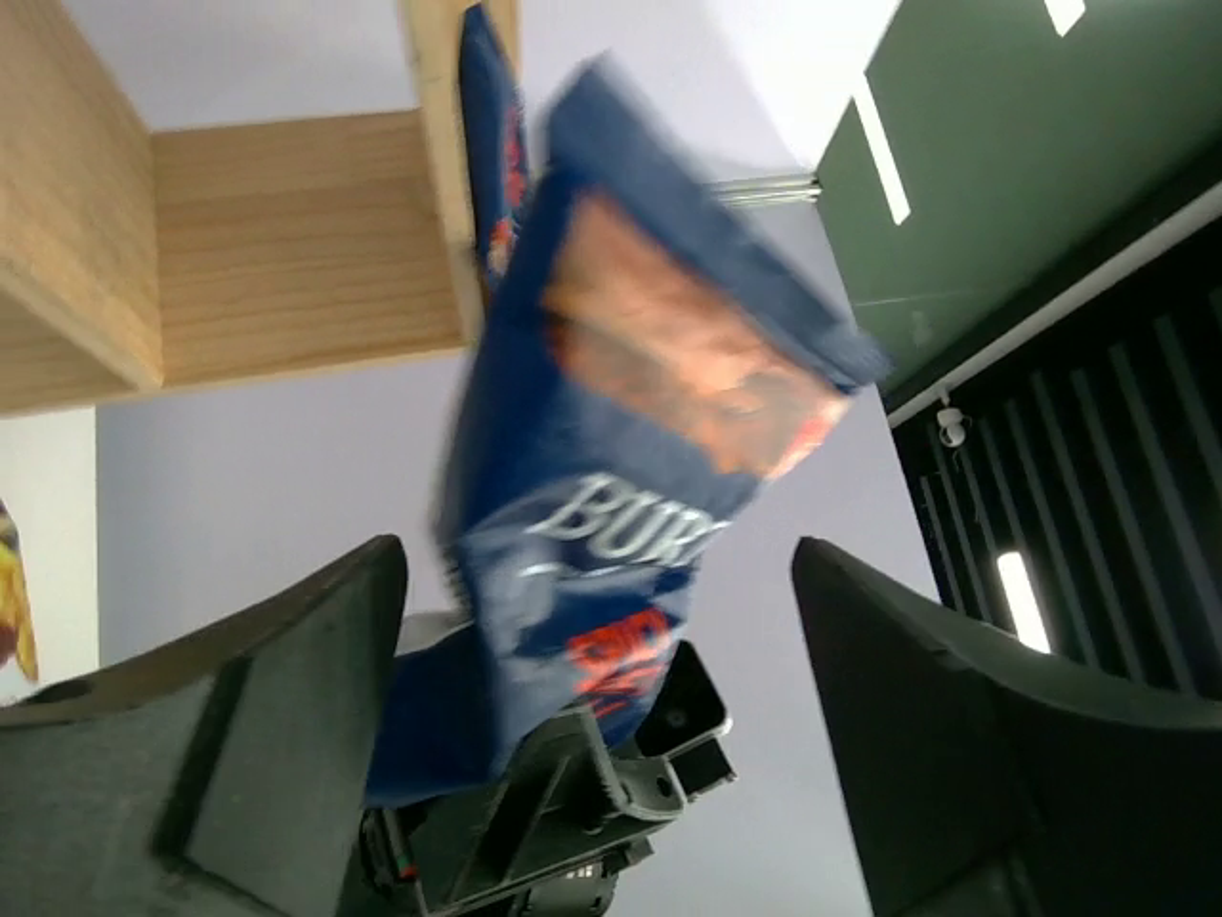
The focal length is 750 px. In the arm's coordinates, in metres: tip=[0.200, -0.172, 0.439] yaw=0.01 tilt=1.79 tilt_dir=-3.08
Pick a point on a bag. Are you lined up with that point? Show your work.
Bag: pixel (558, 486)
Spot straight below the gripper: (586, 565)
Gap right in the picture: about -0.006 m
Gap up in the picture: about -0.017 m (measured parallel to the ground, though from here the point appears above the landing spot)
Picture right, in the arm's axes = (cos(yaw), sin(yaw)) = (cos(0.01), sin(0.01)) = (1.000, 0.010)
Picture up, in the arm's axes = (-sin(yaw), cos(yaw)) = (-0.010, 1.000)
Move = gap right * picture right + gap up * picture up = -0.006 * (1.000, 0.010) + (-0.017) * (-0.010, 1.000) = (-0.006, -0.017) m
Goal = tip + move = (0.200, -0.172) + (-0.006, -0.017) = (0.194, -0.189) m
Distance to move = sqrt((-0.006)^2 + (-0.017)^2) = 0.018 m
Lined up (within 0.02 m)? 0.018 < 0.02, so yes
